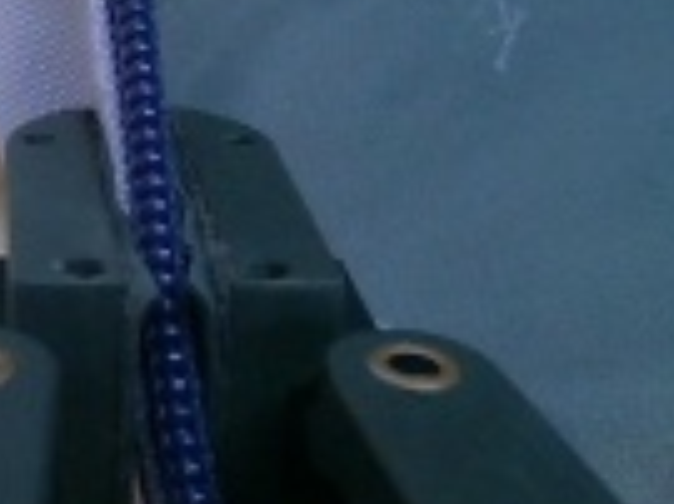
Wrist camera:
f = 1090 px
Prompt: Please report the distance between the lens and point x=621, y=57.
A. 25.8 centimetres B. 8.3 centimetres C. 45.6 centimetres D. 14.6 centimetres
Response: D

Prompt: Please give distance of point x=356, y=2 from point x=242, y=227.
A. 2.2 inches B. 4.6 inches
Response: A

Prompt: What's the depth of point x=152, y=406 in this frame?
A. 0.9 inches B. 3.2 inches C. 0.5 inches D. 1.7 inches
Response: B

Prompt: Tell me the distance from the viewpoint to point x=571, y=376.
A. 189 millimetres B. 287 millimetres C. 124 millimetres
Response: C

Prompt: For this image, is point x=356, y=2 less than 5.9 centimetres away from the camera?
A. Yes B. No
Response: B

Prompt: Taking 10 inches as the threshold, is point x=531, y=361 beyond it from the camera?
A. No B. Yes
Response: A

